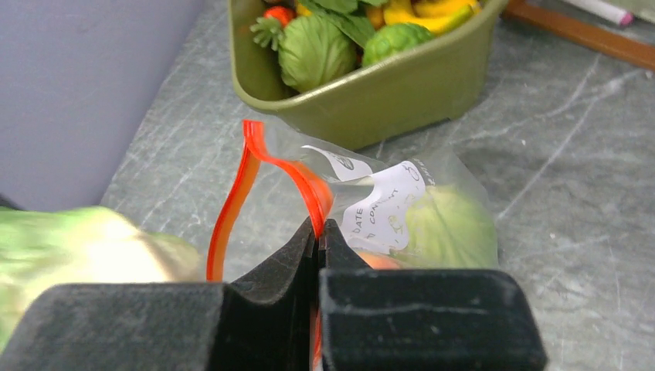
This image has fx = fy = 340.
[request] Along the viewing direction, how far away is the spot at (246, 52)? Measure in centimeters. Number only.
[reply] 38
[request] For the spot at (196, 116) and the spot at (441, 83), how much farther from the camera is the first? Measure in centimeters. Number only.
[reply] 29
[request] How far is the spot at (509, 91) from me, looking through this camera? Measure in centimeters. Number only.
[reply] 40
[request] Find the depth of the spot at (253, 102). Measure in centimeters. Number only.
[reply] 32
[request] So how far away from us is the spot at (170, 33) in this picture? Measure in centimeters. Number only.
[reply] 69
